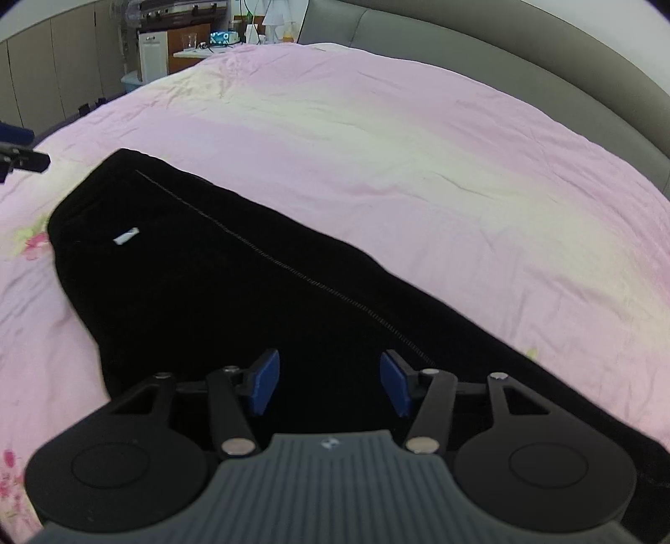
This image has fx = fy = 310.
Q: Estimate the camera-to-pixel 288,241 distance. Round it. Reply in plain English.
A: 35 centimeters, roughly.
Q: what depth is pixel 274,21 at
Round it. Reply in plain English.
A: 122 centimeters, roughly.
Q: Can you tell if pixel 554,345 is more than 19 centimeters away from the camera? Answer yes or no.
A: Yes
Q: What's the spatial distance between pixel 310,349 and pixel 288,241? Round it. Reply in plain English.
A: Best guess: 13 centimeters.
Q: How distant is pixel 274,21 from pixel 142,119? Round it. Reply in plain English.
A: Around 126 centimeters, point to point.
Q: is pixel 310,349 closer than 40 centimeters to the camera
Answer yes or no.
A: Yes
